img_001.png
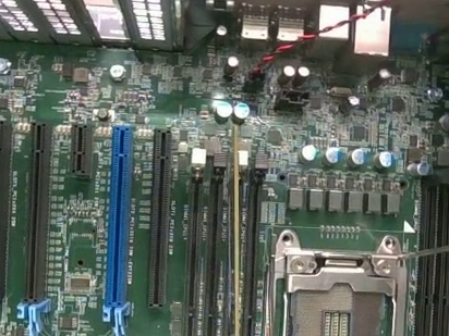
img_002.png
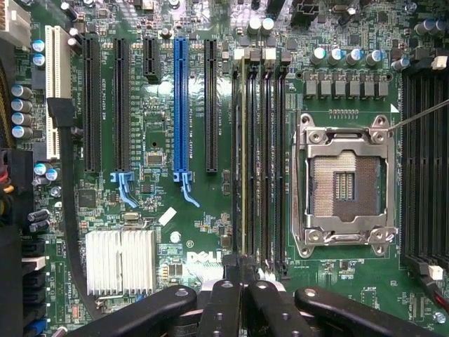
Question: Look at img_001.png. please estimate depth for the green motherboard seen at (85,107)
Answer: Approximately 22.5 centimetres

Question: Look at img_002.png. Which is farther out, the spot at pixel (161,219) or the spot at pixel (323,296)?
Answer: The spot at pixel (161,219)

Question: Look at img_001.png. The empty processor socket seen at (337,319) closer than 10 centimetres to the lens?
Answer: Nope

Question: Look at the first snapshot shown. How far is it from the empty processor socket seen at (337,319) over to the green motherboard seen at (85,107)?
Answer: Approximately 17.4 centimetres

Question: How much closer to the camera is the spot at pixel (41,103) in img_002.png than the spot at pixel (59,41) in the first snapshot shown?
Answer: 3.2 centimetres

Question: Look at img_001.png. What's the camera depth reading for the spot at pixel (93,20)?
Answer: Approximately 20.2 centimetres

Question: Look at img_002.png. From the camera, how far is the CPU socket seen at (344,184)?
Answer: Approximately 19.9 centimetres

